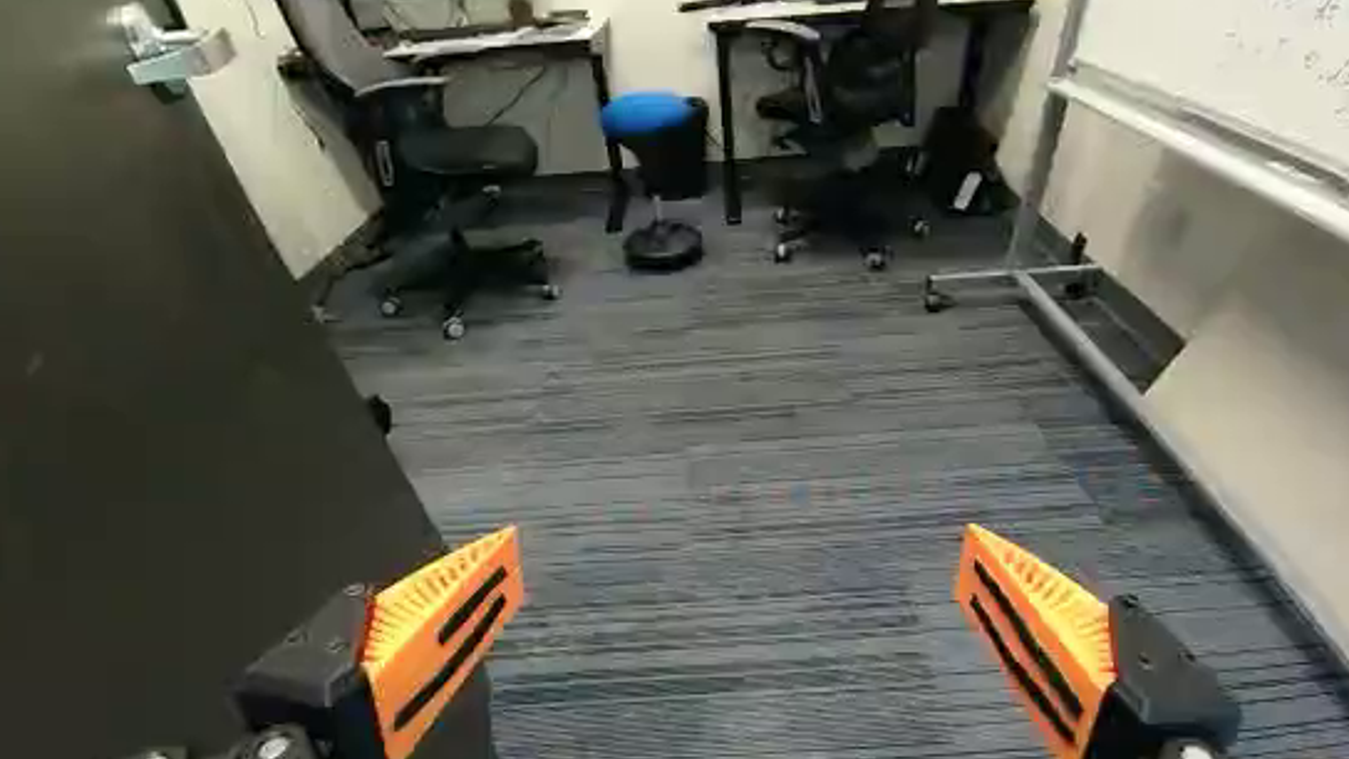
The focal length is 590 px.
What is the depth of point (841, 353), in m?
1.786
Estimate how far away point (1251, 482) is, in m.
1.157
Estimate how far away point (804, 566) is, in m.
1.212
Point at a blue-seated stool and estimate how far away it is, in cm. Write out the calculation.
Location: (660, 125)
Endpoints: (655, 93), (655, 271)
Apparent span = 271 - 93 = 178 px
Real span ≈ 60.4 cm
Distance = focal length * real span / apparent span = 590 * 60.4 / 178 = 200.2 cm
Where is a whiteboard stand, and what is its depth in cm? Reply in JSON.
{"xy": [1017, 274], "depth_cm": 184.3}
